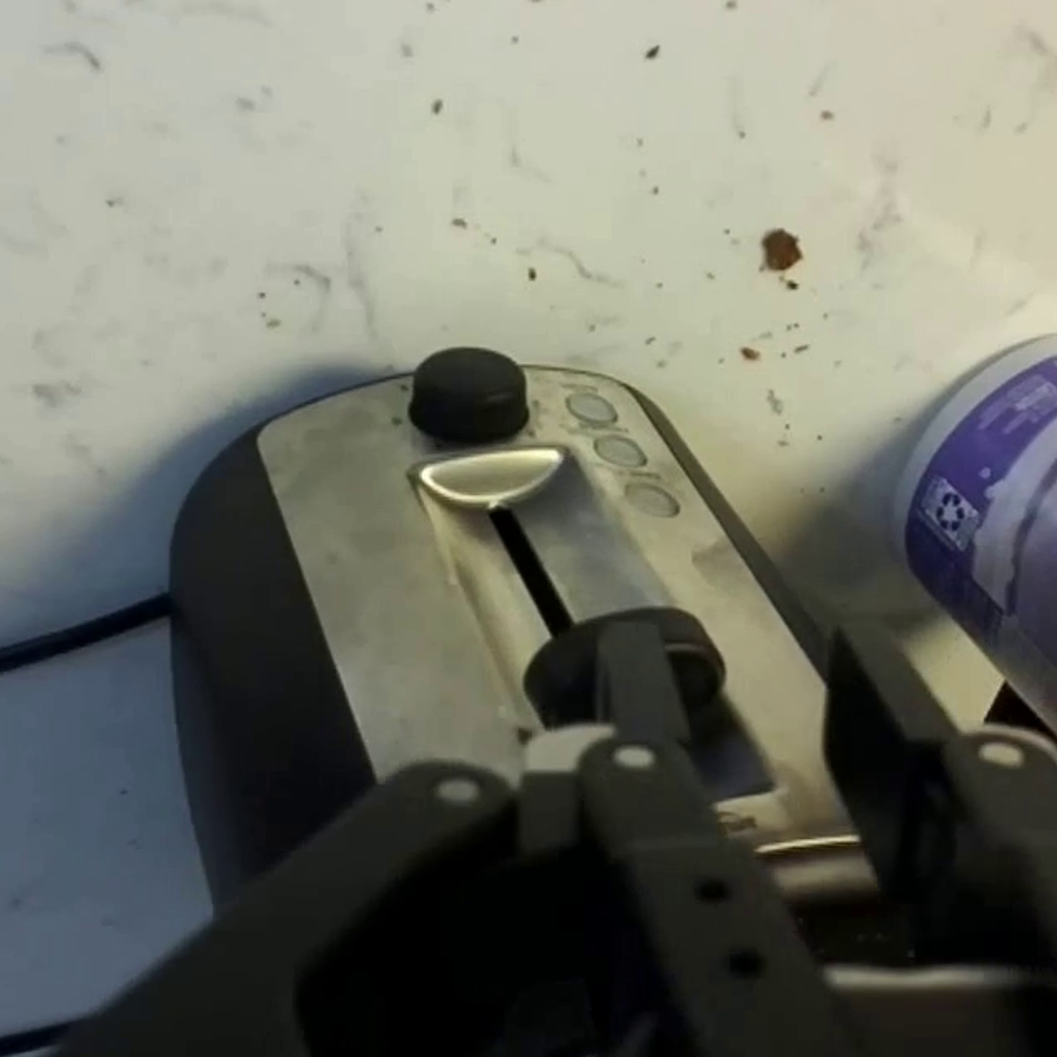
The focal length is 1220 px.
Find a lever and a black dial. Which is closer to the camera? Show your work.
Lever: pixel (564, 673), depth ≈ 22.8 cm
Black dial: pixel (469, 399), depth ≈ 28.5 cm
Compare the depths: 22.8 < 28.5
Closer: lever
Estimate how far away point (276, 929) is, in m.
0.100
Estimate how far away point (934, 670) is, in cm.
49.8
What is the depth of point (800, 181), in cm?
33.5
